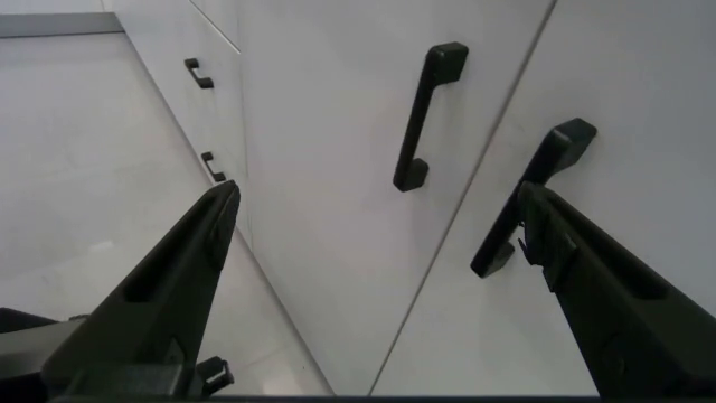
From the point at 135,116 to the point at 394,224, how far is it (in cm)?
118.8

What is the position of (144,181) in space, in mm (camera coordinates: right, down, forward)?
(-579, -53, 998)

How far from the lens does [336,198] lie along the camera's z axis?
15.28 inches

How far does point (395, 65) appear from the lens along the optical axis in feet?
0.801

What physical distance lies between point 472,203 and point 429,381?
0.662 ft

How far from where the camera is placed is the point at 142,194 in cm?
96.7

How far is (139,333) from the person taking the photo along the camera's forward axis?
6.7 cm

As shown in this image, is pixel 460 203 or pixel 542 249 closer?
pixel 542 249

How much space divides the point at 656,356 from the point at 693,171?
0.091 metres

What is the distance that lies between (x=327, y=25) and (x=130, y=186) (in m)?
0.902

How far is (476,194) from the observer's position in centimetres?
21.2

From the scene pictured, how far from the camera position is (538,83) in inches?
6.28

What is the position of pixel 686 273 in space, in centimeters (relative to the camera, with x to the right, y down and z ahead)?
(12.1, 2.7, 13.2)

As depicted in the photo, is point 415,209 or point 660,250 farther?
point 415,209

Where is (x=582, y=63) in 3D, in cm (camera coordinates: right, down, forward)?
(8.8, -5.4, 14.0)

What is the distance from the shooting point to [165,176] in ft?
3.341

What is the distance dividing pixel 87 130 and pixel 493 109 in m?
1.307

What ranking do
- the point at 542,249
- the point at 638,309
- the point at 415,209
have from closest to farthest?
the point at 638,309 < the point at 542,249 < the point at 415,209

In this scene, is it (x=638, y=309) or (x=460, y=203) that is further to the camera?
(x=460, y=203)

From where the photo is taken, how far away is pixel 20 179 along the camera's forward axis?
0.964 m

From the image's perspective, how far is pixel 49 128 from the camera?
111.3 cm

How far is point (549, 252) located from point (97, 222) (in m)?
1.053

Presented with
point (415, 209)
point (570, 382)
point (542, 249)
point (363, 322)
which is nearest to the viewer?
point (542, 249)
